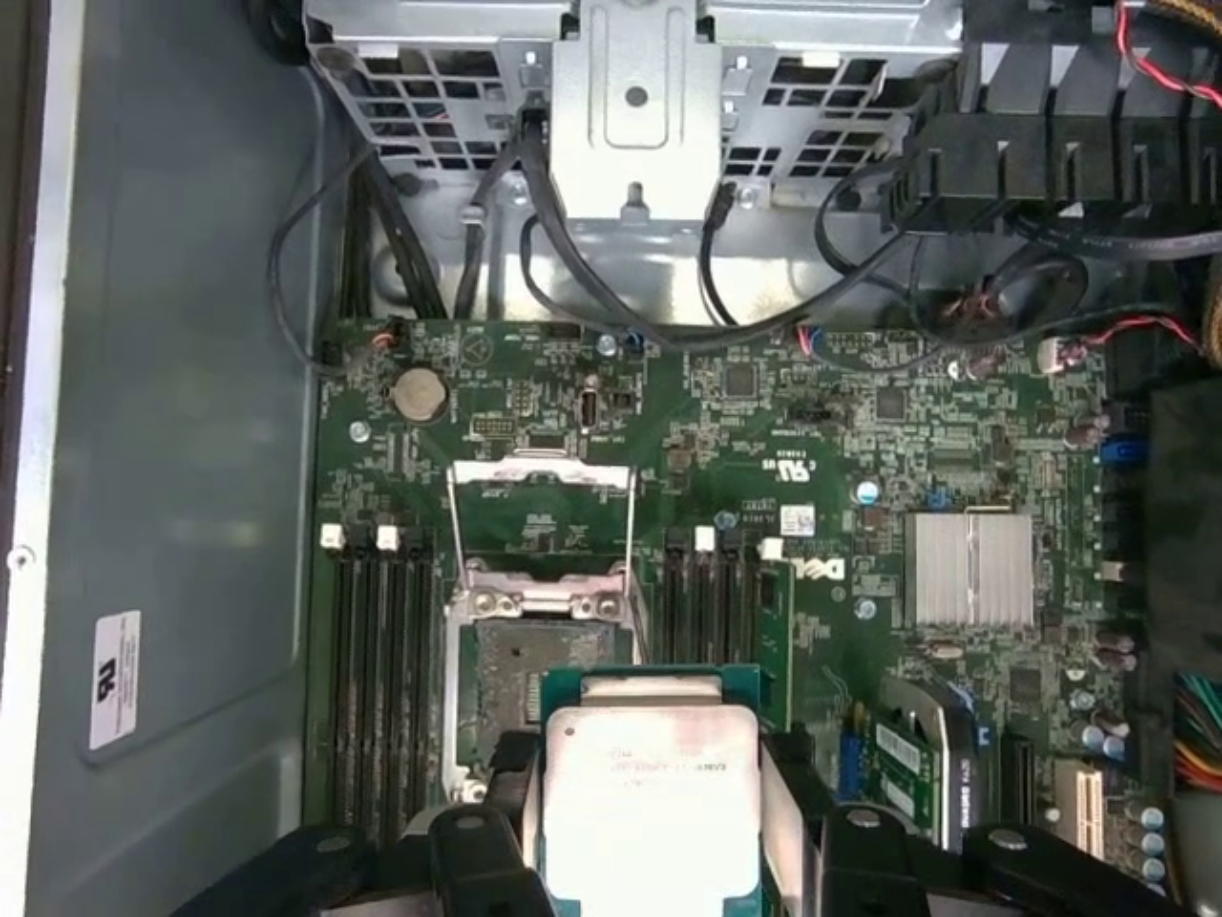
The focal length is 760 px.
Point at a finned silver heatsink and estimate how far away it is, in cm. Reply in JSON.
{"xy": [969, 568], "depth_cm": 27.8}
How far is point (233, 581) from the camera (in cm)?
23.5
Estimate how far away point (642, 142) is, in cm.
21.4
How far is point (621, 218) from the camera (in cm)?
21.6
